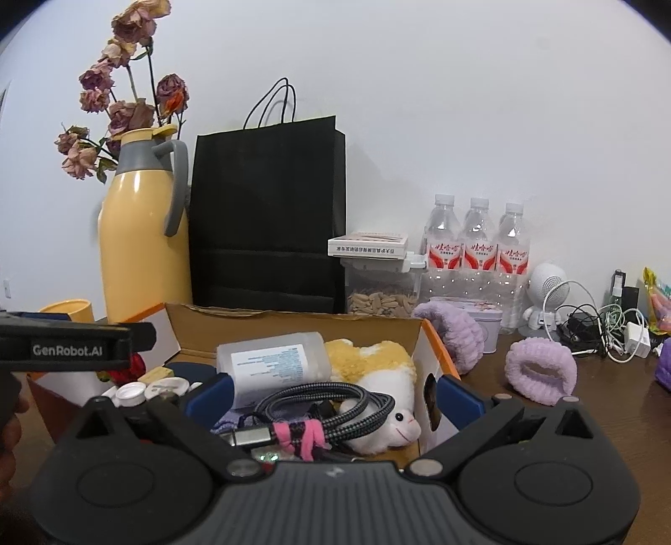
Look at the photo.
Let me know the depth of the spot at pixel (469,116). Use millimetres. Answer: About 446 millimetres.
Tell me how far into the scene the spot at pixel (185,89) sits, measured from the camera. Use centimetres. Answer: About 32.9 centimetres.
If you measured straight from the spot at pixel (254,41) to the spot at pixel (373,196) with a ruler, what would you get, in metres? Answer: About 0.435 metres.
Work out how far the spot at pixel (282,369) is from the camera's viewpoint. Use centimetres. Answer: About 22.0 centimetres.
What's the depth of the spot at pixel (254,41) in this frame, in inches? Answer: About 18.2 inches.
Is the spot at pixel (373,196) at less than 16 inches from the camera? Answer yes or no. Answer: No.
